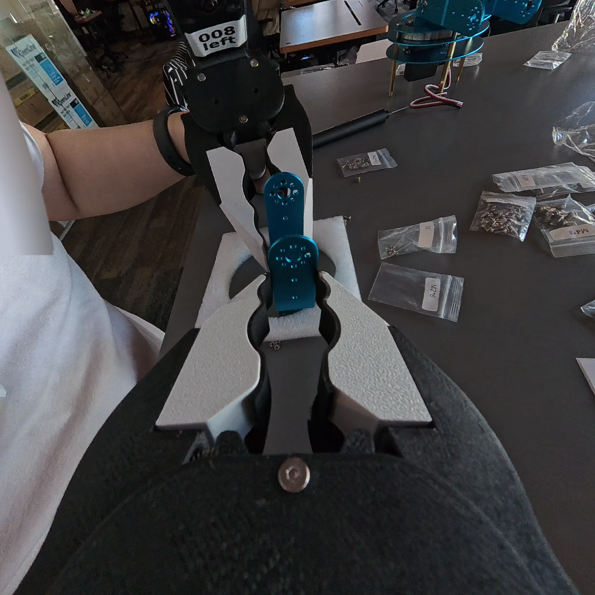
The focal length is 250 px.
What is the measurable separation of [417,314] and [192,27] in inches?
8.98

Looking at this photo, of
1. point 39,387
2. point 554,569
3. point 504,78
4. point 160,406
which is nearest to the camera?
point 554,569

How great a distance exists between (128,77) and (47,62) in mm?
3469

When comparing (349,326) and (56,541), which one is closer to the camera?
(56,541)

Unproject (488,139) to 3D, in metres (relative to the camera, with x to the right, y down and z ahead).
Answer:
(0.216, -0.178, 0.288)

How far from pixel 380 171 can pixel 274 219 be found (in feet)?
0.62

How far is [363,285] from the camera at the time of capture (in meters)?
0.20

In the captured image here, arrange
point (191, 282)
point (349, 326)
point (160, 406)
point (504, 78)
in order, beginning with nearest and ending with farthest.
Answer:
point (160, 406), point (349, 326), point (191, 282), point (504, 78)

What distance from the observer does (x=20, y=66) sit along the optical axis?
210.0 centimetres

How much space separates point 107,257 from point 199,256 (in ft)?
7.50

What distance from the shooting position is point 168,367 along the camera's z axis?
0.258 feet

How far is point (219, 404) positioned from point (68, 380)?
145 mm

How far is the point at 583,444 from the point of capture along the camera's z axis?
13.0 cm

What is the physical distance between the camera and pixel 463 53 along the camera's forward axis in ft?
1.03

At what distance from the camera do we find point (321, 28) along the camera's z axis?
6.329 ft

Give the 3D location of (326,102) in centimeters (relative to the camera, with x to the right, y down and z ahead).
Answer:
(4.7, -31.2, 40.8)

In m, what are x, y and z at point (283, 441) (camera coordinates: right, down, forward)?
(-0.008, 0.086, 0.152)

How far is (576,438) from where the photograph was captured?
132mm

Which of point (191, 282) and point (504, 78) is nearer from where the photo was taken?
point (191, 282)

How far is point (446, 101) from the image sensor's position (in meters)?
0.33

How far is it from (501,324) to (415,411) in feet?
0.49

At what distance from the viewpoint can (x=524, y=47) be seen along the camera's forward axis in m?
0.41

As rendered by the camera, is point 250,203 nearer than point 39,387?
No
